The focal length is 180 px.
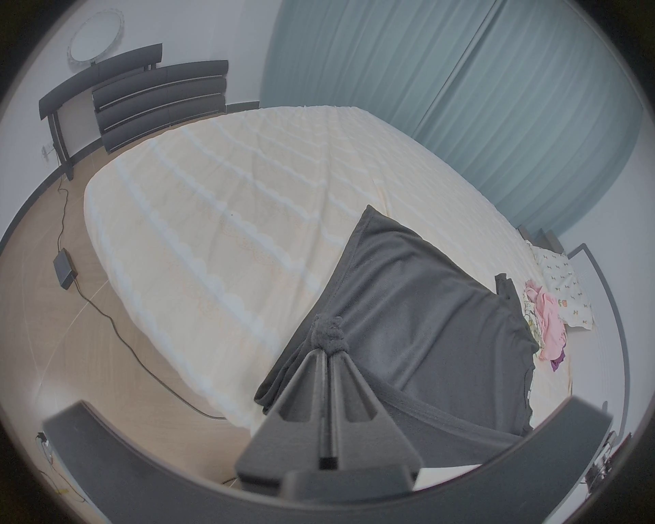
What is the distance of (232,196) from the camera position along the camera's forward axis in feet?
0.75

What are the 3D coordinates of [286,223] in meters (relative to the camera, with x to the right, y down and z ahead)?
(-0.053, -0.051, 0.232)

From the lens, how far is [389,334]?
0.611 feet

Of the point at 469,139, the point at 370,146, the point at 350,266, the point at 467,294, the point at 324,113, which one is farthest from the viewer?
the point at 469,139

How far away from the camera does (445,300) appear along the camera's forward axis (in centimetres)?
24.6

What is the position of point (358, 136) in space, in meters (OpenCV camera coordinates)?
(0.116, -0.447, 0.549)

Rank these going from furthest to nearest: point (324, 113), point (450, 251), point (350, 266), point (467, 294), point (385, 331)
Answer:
point (324, 113) → point (450, 251) → point (467, 294) → point (350, 266) → point (385, 331)

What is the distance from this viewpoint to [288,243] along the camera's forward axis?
0.22 meters

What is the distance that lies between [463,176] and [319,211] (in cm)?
158.4

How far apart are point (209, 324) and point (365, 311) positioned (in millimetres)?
162

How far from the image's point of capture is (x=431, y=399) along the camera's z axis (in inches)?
6.01

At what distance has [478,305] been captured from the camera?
27.3 centimetres

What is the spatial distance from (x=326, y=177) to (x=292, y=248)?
0.583 ft

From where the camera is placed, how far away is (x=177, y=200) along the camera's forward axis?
193 millimetres

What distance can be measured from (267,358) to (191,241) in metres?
0.15

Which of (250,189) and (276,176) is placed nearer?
(250,189)

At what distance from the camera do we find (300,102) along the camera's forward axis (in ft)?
4.56

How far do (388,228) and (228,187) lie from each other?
260mm

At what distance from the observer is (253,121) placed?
365 mm

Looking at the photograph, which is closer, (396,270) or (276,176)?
(396,270)

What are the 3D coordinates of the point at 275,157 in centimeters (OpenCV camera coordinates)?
(-10.1, -20.8, 31.4)

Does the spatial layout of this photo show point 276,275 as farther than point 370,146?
No

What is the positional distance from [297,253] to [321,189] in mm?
138
